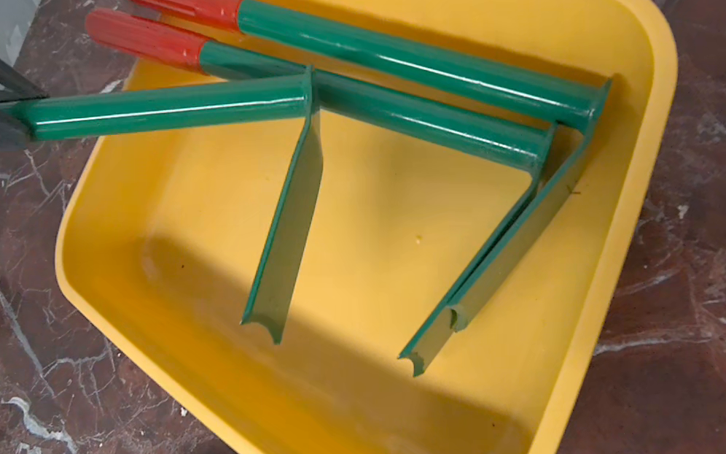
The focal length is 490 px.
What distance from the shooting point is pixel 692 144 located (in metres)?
0.24

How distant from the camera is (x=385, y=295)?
298 millimetres

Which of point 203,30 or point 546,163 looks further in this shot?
point 203,30

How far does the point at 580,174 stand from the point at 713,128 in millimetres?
65

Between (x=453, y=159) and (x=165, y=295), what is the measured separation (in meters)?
0.23

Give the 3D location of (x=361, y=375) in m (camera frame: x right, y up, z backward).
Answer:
(-0.001, -0.080, -0.293)

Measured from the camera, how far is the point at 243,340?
335 millimetres

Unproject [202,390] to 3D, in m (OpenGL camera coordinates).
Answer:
(-0.087, -0.081, -0.269)

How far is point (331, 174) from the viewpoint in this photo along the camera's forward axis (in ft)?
1.11

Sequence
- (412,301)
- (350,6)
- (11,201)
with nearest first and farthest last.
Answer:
1. (412,301)
2. (350,6)
3. (11,201)

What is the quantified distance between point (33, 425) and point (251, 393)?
269 mm

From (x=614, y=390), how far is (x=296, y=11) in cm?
26.7

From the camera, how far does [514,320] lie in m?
0.26

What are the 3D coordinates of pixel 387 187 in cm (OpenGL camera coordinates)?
(1.5, 2.4, -31.6)

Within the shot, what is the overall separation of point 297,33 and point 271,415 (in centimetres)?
21.1

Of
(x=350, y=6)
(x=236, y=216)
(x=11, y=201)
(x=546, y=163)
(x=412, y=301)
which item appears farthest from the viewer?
(x=11, y=201)

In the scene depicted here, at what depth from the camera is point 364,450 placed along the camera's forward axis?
0.27 m

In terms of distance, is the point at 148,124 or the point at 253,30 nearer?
the point at 148,124

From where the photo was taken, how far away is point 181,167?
40.3 centimetres

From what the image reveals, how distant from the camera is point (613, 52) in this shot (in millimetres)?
230

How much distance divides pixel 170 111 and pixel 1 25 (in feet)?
1.94

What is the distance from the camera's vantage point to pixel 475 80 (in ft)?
0.86

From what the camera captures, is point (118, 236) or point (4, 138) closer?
point (4, 138)
